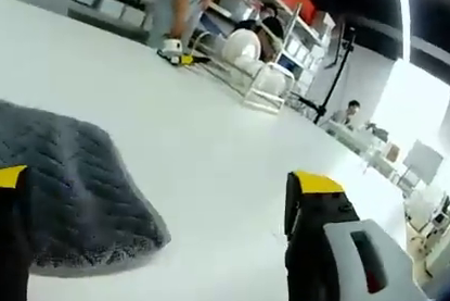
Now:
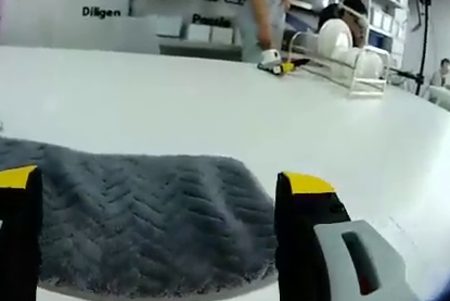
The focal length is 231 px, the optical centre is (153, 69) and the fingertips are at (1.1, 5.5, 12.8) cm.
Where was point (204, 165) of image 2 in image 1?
[63, 125]
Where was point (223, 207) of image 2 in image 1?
[75, 173]
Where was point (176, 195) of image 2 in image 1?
[27, 149]
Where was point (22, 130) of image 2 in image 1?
out of view
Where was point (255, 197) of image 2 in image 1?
[110, 170]
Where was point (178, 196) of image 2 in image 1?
[29, 151]
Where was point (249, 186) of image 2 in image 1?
[106, 157]
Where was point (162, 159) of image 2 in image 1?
[24, 110]
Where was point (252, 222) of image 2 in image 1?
[103, 196]
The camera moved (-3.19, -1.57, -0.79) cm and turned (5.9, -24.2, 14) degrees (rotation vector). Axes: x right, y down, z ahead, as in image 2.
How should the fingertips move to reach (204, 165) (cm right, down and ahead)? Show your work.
Match in image 1: (63, 125)
Lens distortion: too large to triangulate
Estimated depth ≈ 23.8 cm
Right of the camera ≈ 5.7 cm
Down from the camera ≈ 10.7 cm
From the fingertips = (right, down, depth) - fingertips = (5.7, 10.7, 23.8) - (1.1, 5.5, 12.8) = (4.6, 5.2, 11.0) cm
Between the fingers? no
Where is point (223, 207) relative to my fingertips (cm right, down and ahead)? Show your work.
Match in image 1: (75, 173)
Lens distortion: too large to triangulate
Estimated depth ≈ 17.3 cm
Right of the camera ≈ 6.3 cm
Down from the camera ≈ 12.3 cm
From the fingertips = (right, down, depth) - fingertips = (6.3, 12.3, 17.3) - (1.1, 5.5, 12.8) = (5.2, 6.8, 4.5) cm
Between the fingers? no
